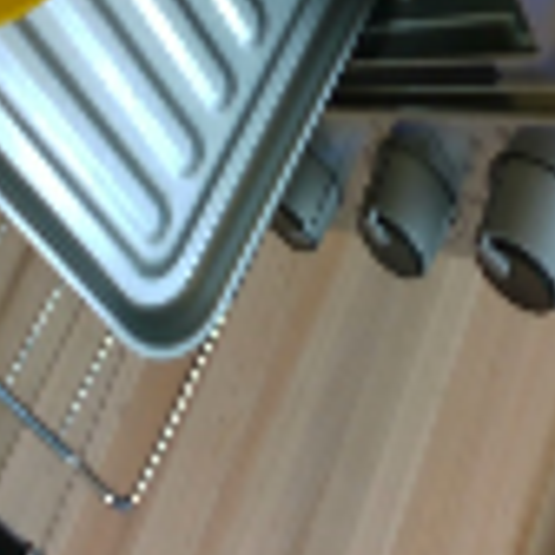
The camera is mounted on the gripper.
Relative to the camera, the ribbed grey baking sheet @ (201, 75) sits at a depth of 28.5 cm.
The distance from the camera to the point at (89, 42) comes out to 26.0 cm.
The point at (512, 366) lies at roughly 54.9 cm from the camera.
